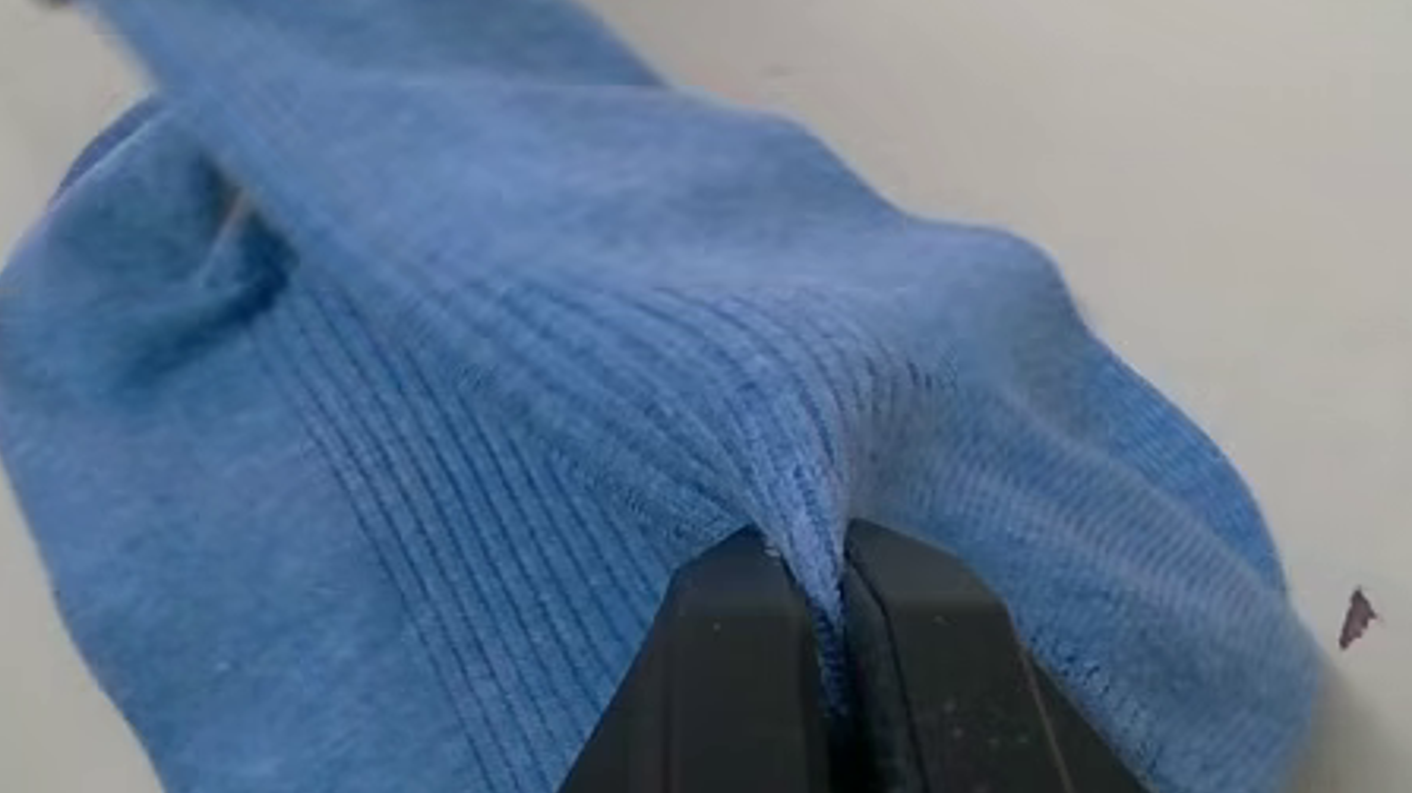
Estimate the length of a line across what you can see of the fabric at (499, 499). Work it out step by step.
True size ≈ 14.3 cm
Edges: (69, 626), (1084, 327)
Apparent size = √((1084 − 69)² + (626 − 327)²) = 1058 px
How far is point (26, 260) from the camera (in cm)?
20.3
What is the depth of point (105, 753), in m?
0.169
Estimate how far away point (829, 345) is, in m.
0.109
